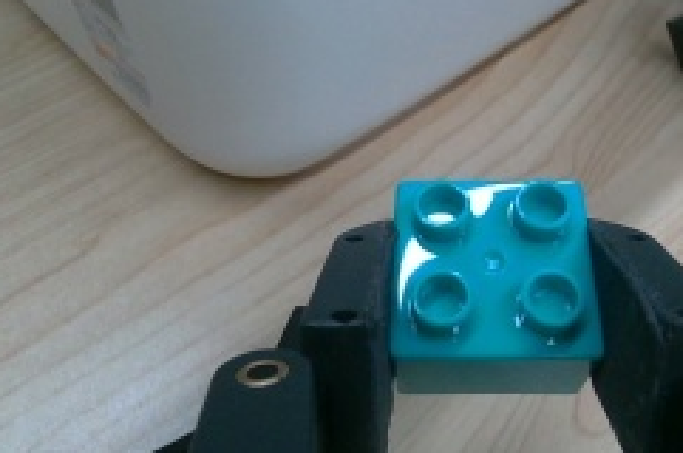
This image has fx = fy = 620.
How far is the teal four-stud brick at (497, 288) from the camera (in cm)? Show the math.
Physical size ≈ 3.5 cm
Opposite edges: (497, 182), (497, 392)
Apparent size = 392 - 182 = 210 px
Depth = focal length × physical size / apparent size = 620 × 3.5 / 210 = 10.3 cm
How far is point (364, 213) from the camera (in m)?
0.19
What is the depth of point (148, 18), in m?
0.13
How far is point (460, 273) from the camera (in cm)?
9.7
